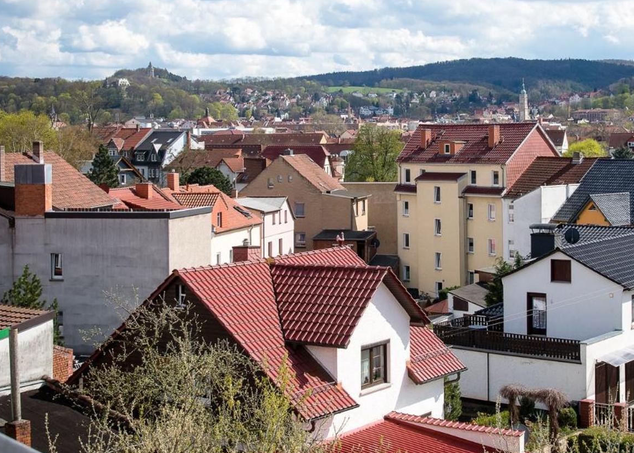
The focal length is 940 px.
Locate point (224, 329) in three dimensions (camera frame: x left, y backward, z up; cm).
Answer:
(185, -1895, -207)

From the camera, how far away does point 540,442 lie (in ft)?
38.9

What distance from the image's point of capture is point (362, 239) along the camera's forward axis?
65238mm

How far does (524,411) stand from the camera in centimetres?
2830

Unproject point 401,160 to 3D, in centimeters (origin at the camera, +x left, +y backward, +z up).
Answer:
(-547, -6123, 426)

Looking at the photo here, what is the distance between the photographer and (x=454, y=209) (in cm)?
5641

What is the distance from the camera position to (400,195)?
199 feet

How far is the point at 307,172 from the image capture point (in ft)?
237

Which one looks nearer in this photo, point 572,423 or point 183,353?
point 183,353

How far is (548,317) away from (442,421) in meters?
13.3

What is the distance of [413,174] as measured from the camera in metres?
60.5

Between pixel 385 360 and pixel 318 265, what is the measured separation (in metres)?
2.63

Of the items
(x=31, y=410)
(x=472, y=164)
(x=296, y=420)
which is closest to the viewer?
(x=296, y=420)

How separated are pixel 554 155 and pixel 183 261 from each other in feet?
98.8

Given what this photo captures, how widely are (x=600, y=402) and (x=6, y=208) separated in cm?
2230

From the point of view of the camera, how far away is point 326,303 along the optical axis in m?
20.3

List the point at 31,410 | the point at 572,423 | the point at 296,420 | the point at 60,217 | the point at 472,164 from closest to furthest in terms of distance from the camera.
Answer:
the point at 296,420 < the point at 31,410 < the point at 572,423 < the point at 60,217 < the point at 472,164

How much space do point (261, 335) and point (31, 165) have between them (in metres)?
18.5

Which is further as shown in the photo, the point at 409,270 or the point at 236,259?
the point at 409,270

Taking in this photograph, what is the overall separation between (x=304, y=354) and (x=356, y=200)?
48862mm

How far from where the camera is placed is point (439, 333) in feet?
107

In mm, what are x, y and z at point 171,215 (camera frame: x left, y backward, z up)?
(5033, -32525, 379)

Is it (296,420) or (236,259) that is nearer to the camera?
(296,420)
